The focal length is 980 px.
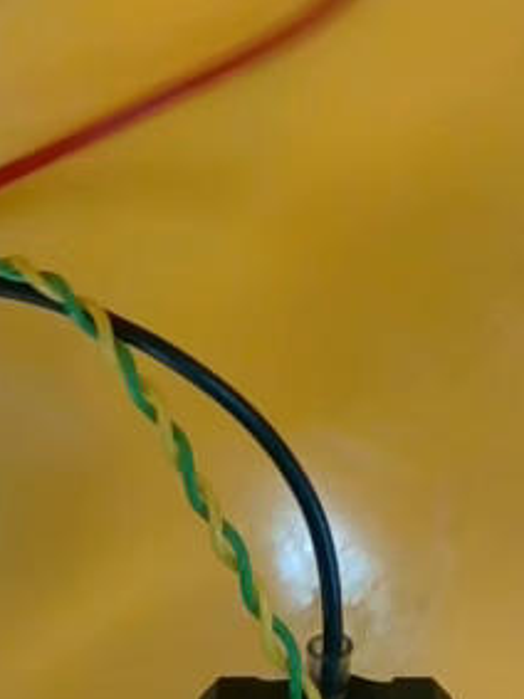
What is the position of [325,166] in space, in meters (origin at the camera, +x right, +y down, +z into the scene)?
(0.007, -0.020, 0.107)

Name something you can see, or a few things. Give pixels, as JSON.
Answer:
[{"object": "cables", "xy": [179, 440]}]

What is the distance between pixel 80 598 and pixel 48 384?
0.034m

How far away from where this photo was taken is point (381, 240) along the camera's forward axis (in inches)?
4.41

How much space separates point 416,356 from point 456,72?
3.6 centimetres

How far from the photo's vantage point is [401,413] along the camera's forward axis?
124 mm

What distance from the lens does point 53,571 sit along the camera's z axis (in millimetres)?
135

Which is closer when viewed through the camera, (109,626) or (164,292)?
(164,292)

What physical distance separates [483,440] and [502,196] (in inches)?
1.34

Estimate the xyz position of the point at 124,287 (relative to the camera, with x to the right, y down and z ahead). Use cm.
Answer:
(-1.6, -0.7, 11.4)

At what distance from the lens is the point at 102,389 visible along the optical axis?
12.1 cm

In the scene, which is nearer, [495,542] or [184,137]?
[184,137]

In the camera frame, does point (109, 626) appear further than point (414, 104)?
Yes

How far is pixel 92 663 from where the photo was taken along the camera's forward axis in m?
0.144

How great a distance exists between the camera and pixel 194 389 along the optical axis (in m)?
0.121

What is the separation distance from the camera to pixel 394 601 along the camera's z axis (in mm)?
140

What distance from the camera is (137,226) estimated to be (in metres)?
0.110
